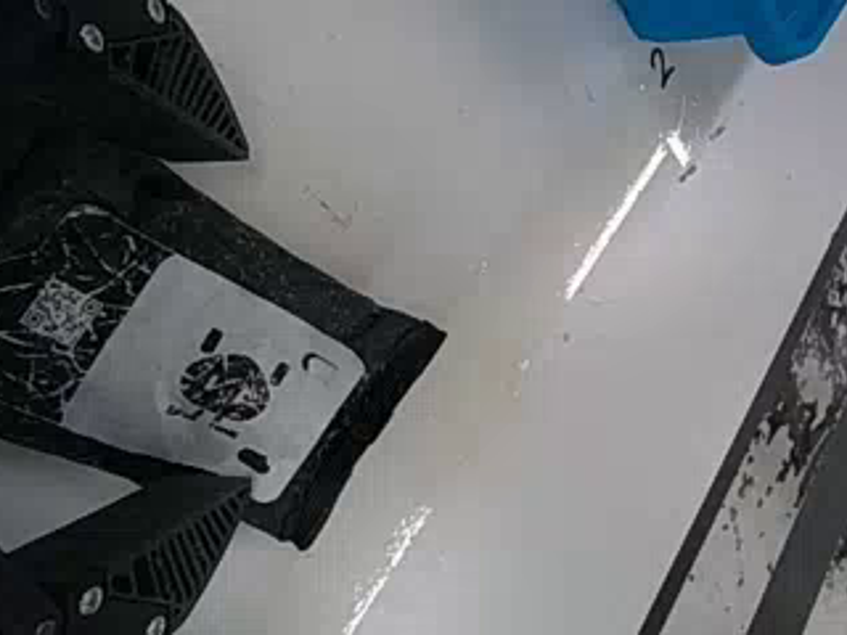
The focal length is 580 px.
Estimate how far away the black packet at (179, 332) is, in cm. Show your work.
Physical span ≈ 8.0 cm
Edge pixels: (98, 467), (245, 225)
Apparent span = √((245 − 98)² + (467 − 225)²) = 283 px
Distance = focal length × physical span ÷ apparent span = 580 × 8.0 ÷ 283 = 16.4 cm
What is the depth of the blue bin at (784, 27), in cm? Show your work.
Physical span ≈ 8.0 cm
Edge pixels: (636, 31), (827, 31)
Apparent span = 827 − 636 = 191 px
Distance = focal length × physical span ÷ apparent span = 580 × 8.0 ÷ 191 = 24.3 cm
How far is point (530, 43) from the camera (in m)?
0.253
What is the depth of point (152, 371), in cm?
15.9
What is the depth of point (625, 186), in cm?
28.9
